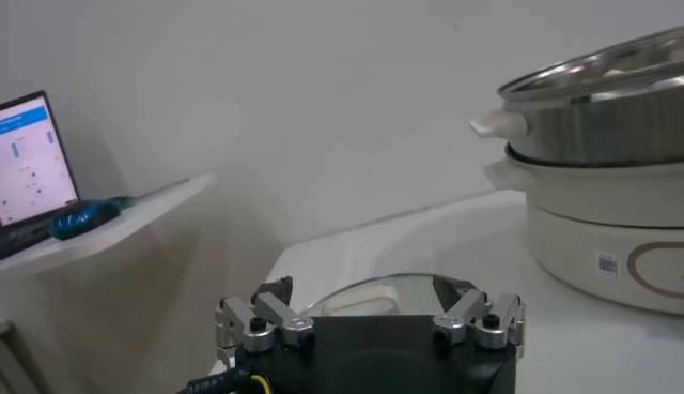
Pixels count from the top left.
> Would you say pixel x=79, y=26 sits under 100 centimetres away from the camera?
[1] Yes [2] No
1
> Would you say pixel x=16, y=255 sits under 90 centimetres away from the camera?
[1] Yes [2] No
1
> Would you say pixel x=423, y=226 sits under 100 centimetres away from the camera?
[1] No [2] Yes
2
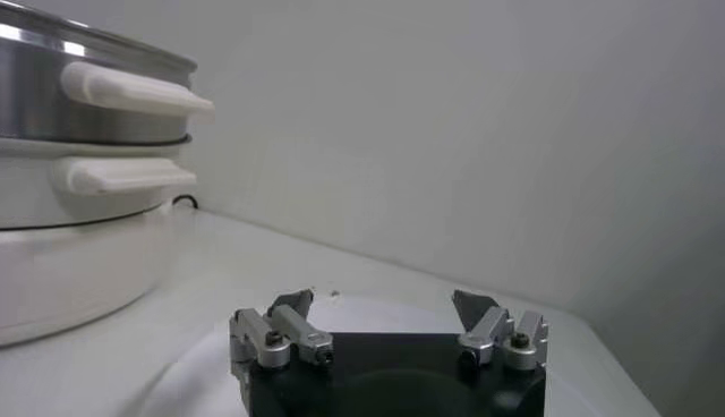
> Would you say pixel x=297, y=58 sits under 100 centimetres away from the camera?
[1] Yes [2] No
1
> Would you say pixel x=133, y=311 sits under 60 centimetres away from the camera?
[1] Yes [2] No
1
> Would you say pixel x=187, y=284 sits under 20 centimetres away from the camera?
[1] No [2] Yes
1
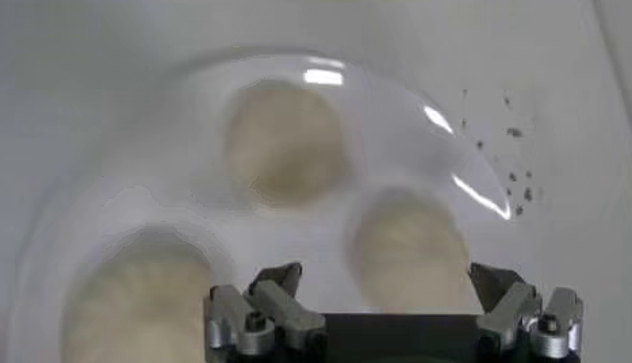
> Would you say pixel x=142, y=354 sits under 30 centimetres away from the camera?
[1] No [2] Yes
2
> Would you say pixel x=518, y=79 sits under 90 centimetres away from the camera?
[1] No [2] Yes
2
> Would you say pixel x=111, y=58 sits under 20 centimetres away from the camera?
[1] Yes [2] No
2
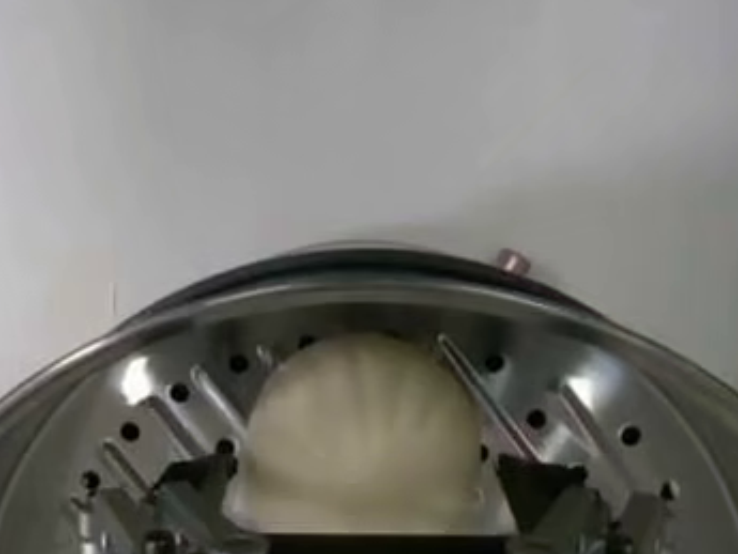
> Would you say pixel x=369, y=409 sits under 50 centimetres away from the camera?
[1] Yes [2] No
1
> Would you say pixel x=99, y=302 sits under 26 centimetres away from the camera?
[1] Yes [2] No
2
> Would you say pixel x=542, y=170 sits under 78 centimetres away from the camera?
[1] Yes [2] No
1
